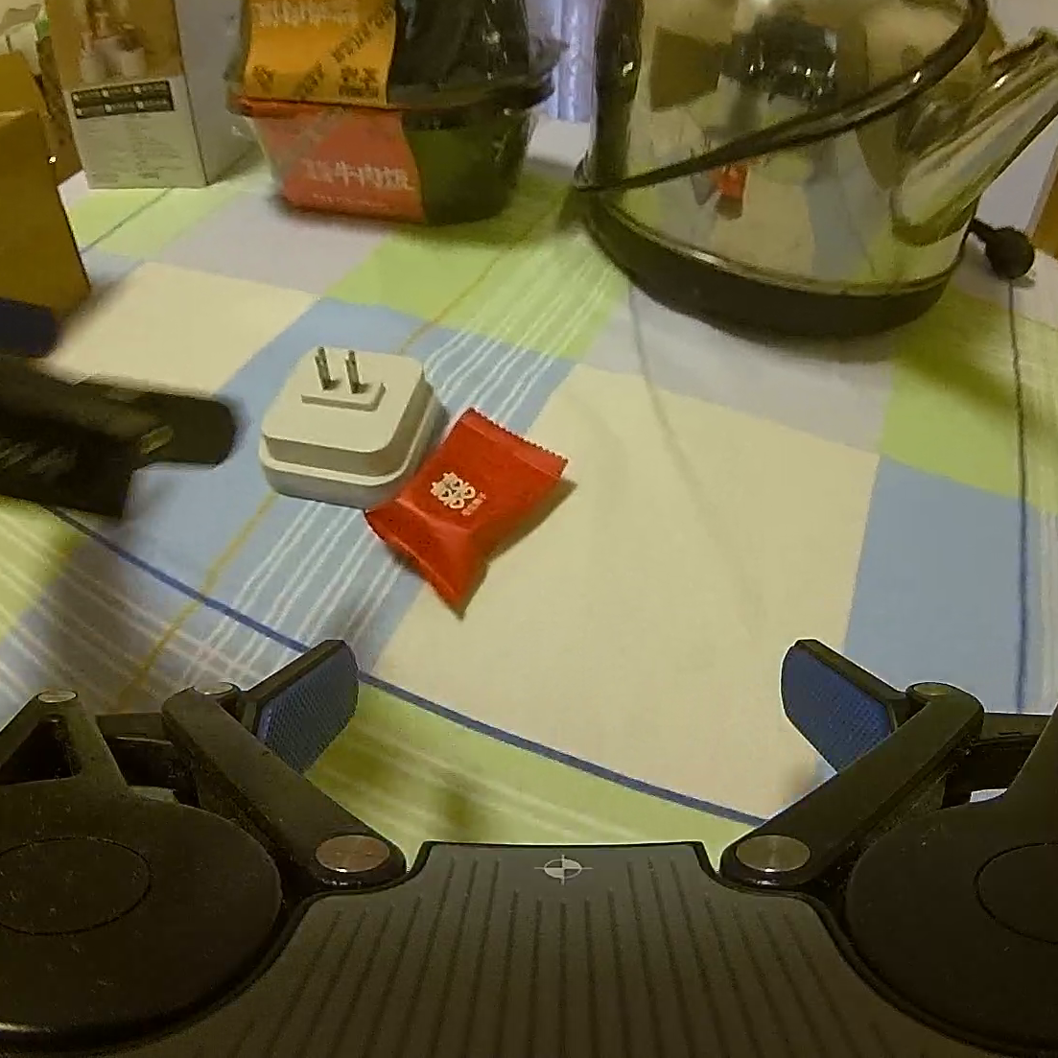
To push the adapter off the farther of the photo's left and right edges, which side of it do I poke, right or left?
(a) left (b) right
a
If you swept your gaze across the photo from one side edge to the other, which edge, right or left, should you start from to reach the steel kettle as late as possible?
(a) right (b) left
b
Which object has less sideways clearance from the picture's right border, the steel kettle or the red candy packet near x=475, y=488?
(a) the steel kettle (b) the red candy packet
a
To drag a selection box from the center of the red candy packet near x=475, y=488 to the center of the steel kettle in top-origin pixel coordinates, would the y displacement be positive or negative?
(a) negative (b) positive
a
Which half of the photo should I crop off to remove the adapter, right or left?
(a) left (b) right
a
